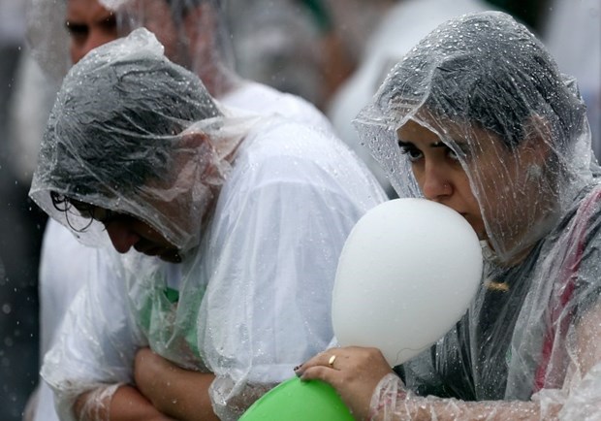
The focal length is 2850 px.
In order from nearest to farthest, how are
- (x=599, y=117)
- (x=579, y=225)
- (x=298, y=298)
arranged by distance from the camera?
(x=579, y=225) → (x=298, y=298) → (x=599, y=117)

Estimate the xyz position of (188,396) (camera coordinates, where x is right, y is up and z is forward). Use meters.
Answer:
(-0.23, -0.38, 5.88)

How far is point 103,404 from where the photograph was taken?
6.42 m

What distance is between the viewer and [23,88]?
10.7 metres

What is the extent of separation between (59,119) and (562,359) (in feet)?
5.23

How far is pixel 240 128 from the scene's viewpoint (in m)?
6.04

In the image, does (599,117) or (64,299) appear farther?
(599,117)

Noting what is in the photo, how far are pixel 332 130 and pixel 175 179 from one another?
1436mm

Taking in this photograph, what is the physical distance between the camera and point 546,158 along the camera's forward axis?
182 inches

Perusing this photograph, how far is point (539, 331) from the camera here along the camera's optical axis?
4.51 meters

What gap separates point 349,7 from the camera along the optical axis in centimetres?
1148

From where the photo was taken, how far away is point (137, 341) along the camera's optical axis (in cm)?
652

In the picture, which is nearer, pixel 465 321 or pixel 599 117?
pixel 465 321

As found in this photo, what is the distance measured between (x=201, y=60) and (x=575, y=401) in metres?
3.79

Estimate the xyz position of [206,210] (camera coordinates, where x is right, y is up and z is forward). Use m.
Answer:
(-0.19, 0.00, 5.92)

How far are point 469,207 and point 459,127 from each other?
0.52 feet

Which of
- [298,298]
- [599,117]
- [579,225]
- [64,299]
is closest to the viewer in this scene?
[579,225]

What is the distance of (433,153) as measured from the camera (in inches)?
182

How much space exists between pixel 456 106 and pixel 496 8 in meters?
5.69

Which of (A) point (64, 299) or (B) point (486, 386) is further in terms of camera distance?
(A) point (64, 299)

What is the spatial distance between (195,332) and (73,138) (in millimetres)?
547

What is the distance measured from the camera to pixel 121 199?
5687mm

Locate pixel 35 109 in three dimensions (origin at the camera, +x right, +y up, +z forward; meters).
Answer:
(-0.96, 0.37, 10.37)
